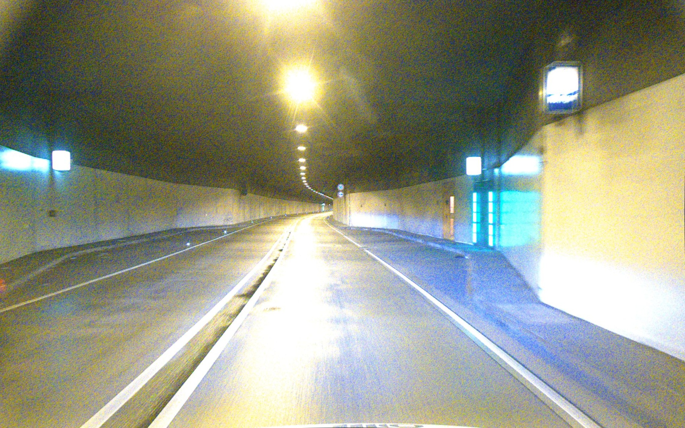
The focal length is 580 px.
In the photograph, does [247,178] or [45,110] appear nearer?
[45,110]

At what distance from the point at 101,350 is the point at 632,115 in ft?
21.0

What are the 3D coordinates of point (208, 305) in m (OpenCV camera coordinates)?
(-2.20, 1.42, 9.10)

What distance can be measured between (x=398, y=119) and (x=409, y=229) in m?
10.8

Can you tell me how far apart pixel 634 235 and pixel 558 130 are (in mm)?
2438

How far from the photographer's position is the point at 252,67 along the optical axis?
14755 millimetres

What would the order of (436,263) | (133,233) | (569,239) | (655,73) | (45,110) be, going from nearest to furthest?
(655,73) → (569,239) → (436,263) → (45,110) → (133,233)

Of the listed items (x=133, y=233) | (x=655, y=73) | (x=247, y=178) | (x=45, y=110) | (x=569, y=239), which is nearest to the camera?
(x=655, y=73)

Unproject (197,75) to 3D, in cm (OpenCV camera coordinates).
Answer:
(-411, -351, 1567)

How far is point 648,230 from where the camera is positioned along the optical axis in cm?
613

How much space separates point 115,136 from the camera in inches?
990

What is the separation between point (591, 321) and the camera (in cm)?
704

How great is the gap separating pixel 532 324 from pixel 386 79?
1042 centimetres

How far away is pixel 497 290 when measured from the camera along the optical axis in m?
9.63

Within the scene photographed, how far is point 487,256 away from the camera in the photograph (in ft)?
51.2

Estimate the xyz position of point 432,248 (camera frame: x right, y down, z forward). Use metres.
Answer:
(3.03, 1.29, 20.58)

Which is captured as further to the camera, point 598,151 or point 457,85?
point 457,85

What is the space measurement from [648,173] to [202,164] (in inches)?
1475

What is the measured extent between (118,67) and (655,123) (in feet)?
42.0

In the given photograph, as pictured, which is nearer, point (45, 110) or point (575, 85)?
point (575, 85)

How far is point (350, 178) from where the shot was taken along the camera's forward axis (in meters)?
48.1

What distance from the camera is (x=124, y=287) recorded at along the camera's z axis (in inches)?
441

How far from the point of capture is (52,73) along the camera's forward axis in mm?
15122
